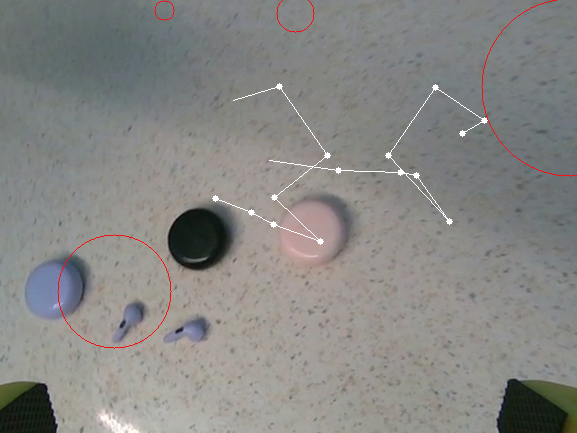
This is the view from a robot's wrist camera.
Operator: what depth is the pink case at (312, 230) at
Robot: 331 millimetres
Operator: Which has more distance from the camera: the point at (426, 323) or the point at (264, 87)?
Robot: the point at (264, 87)
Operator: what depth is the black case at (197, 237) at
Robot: 349 millimetres
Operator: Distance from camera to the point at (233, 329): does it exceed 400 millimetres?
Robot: no
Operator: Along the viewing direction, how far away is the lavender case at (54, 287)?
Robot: 366 millimetres
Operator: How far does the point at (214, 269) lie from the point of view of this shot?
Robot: 358 millimetres
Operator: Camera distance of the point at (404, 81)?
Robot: 371 millimetres
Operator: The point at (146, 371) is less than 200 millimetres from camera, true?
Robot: no
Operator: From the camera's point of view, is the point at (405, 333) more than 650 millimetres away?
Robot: no
